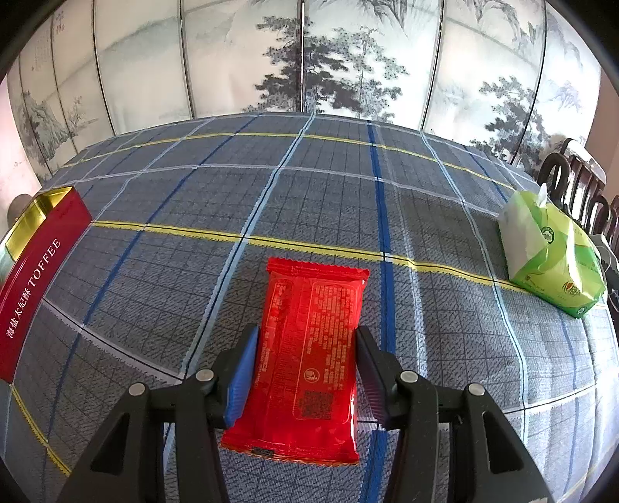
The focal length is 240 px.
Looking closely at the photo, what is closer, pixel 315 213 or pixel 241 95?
pixel 315 213

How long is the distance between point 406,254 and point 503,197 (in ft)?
0.798

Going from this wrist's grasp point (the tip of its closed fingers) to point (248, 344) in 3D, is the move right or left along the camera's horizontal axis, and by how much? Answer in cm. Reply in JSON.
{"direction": "left", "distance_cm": 2.5}

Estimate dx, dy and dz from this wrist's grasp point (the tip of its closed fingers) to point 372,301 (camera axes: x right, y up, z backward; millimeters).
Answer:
(40, 16, -11)

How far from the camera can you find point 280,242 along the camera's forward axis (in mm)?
171

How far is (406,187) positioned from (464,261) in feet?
0.344

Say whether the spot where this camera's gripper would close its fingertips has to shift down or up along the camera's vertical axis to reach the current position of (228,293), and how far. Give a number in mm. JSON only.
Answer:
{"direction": "up", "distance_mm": 20}

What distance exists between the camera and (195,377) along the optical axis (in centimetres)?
7.1

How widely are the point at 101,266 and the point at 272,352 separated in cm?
17.7

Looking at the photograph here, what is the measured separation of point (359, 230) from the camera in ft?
0.589

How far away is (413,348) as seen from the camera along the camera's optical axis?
4.73 inches

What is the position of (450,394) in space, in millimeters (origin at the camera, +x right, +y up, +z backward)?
(52, -45, -65)

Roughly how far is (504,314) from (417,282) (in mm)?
81

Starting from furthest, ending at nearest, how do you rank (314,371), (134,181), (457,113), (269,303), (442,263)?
(457,113), (134,181), (442,263), (269,303), (314,371)

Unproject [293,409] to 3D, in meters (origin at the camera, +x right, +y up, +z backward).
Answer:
(-0.005, -0.060, -0.088)

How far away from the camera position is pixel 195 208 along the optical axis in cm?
19.6

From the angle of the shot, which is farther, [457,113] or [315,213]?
[457,113]

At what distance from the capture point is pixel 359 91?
67.5 centimetres

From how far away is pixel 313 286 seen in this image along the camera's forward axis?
0.128 m

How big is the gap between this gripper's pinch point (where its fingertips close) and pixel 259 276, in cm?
4.8

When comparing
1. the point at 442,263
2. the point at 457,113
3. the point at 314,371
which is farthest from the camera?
the point at 457,113

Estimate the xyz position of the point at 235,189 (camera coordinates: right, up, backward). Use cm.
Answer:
(-6.7, 7.5, -21.4)

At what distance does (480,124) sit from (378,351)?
3.604 feet

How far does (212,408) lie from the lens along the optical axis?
62 mm

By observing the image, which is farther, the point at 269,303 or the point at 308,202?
the point at 308,202

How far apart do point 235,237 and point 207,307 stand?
0.060m

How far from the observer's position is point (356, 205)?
0.201 metres
